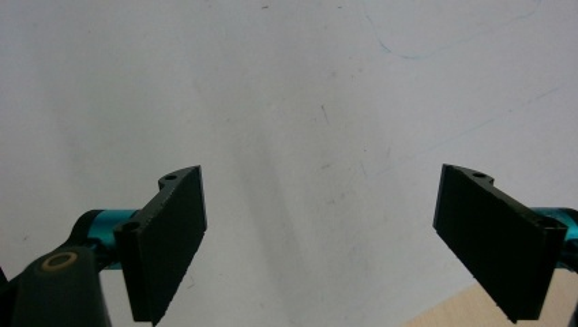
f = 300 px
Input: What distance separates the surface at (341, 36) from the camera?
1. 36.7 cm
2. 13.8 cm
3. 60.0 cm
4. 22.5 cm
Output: 4.
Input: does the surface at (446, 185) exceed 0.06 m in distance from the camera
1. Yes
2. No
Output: 1.
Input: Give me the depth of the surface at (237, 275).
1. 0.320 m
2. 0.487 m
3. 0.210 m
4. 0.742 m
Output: 3.
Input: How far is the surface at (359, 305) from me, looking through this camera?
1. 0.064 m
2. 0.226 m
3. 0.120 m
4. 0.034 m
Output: 2.
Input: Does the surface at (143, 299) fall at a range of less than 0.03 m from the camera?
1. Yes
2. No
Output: 2.
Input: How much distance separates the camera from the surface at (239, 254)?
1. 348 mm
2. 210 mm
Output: 2.
